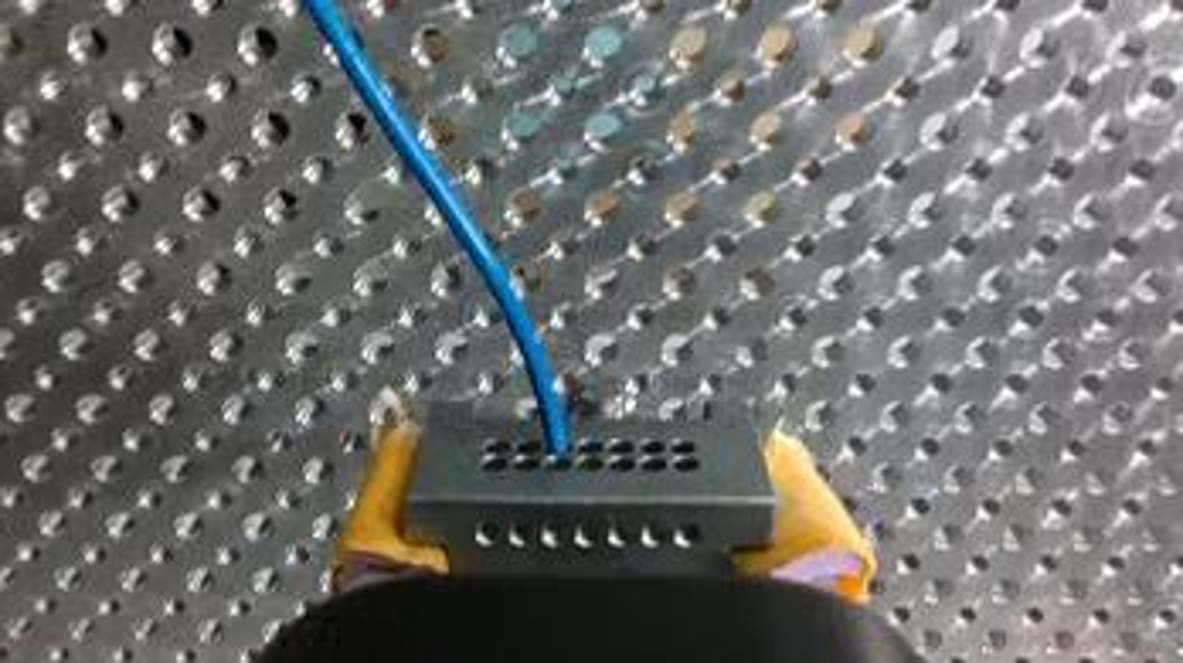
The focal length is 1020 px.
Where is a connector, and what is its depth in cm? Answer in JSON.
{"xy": [589, 481], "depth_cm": 11.3}
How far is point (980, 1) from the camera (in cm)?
23.4
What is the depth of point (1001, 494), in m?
0.293
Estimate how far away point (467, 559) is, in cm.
11.3
